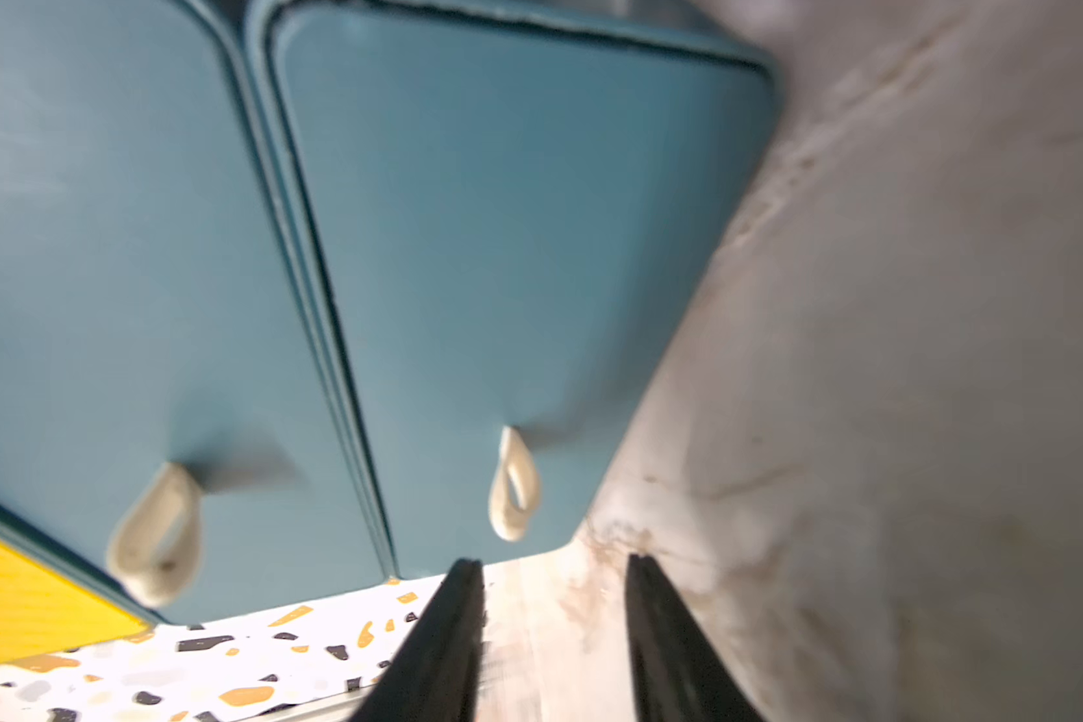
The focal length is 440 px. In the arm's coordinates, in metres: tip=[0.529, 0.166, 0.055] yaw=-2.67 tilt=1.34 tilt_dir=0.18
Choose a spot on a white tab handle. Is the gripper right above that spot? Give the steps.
White tab handle: at (156, 539)
Where the gripper would land: (695, 555)
Offset right in the picture ≈ -0.012 m
Offset up in the picture ≈ 0.013 m
Picture right, in the arm's axes = (cos(yaw), sin(yaw)) = (cos(-2.67), sin(-2.67)) = (-0.891, -0.454)
Picture up, in the arm's axes = (-sin(yaw), cos(yaw)) = (0.454, -0.891)
Move = offset right × picture right + offset up × picture up = -0.012 × (-0.891, -0.454) + 0.013 × (0.454, -0.891) = (0.017, -0.006) m
Goal = tip + move = (0.529, 0.166) + (0.017, -0.006) = (0.546, 0.160) m
Length of the move = √(0.017² + (-0.006)²) = 0.018 m
Lined up (within 0.02 m)? 0.018 < 0.02, so yes
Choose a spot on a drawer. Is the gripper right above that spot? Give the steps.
Drawer: at (523, 126)
Where the gripper would land: (695, 555)
Offset right in the picture ≈ 0.019 m (measured in the arm's xy plane; from this camera angle, the point appears left of the landing spot)
Offset up in the picture ≈ 0.083 m
Picture right, in the arm's axes = (cos(yaw), sin(yaw)) = (cos(-2.67), sin(-2.67)) = (-0.891, -0.454)
Picture up, in the arm's axes = (-sin(yaw), cos(yaw)) = (0.454, -0.891)
Move = offset right × picture right + offset up × picture up = 0.019 × (-0.891, -0.454) + 0.083 × (0.454, -0.891) = (0.021, -0.083) m
Goal = tip + move = (0.529, 0.166) + (0.021, -0.083) = (0.550, 0.083) m
Length of the move = √(0.021² + (-0.083)²) = 0.086 m
Lined up (within 0.02 m)? 0.086 ≥ 0.02, so no
